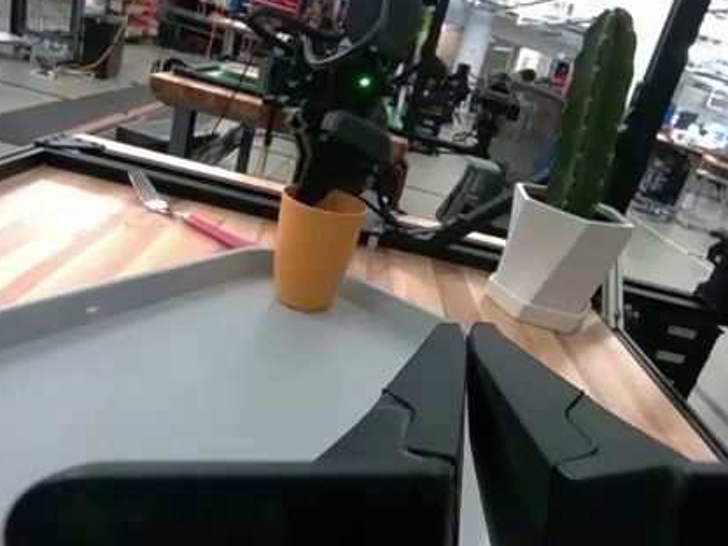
In the pointing direction, the distance still to close between the jaws and the orange cup is 39 centimeters.
Lining my fingers up with the orange cup takes a sideways move of 11 centimeters left.
